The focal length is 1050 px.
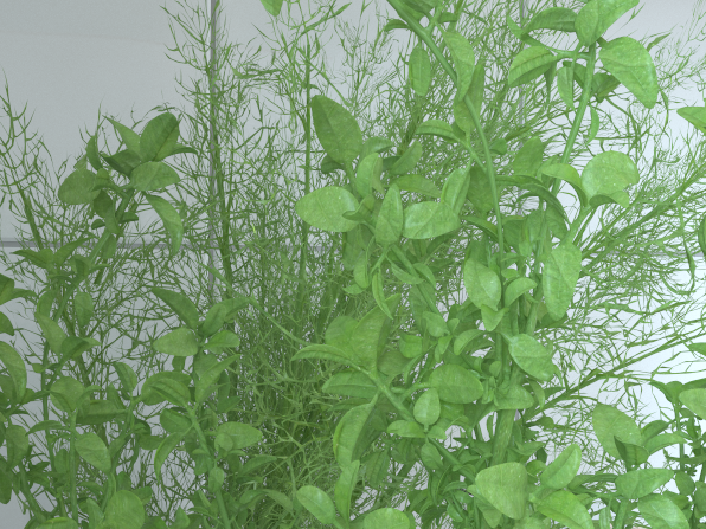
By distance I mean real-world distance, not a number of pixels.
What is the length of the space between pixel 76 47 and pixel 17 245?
0.11m

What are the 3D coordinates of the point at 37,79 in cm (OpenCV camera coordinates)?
(-17, -10, 55)

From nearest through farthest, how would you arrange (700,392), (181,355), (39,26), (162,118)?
1. (700,392)
2. (162,118)
3. (181,355)
4. (39,26)

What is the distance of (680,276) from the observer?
665 millimetres

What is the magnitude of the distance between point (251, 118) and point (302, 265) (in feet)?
0.87

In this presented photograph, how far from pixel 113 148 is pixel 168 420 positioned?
0.39 meters

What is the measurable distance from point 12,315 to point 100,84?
0.13 m

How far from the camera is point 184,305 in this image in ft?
0.82

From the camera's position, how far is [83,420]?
197mm

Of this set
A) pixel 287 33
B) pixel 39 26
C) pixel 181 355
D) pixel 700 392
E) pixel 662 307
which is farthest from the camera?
pixel 287 33

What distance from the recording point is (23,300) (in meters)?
0.55

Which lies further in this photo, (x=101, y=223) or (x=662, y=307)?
(x=662, y=307)

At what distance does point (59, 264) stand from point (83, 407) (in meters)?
0.03

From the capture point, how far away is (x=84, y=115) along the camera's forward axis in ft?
1.84

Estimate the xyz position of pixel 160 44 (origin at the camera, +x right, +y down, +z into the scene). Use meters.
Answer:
(-0.10, -0.12, 0.57)

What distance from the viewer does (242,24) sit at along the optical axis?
0.58m

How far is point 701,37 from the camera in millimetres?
670

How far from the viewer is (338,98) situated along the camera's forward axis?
601 millimetres

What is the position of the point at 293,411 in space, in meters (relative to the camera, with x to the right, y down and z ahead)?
(-0.02, 0.05, 0.38)

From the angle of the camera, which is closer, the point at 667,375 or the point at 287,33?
the point at 287,33

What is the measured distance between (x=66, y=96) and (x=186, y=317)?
0.34 metres

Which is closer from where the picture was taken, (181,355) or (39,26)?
(181,355)

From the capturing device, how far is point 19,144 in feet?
1.81
